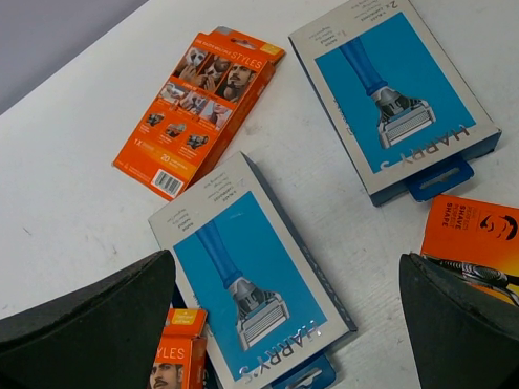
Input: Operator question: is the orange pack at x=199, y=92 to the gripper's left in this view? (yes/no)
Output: Yes.
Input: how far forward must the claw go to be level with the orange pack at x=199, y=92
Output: The approach-axis offset between the TCP and the orange pack at x=199, y=92 is 28.1 centimetres.
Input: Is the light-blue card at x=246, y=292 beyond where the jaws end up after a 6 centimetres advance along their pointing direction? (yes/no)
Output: Yes.
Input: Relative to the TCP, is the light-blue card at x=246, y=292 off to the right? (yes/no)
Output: No.
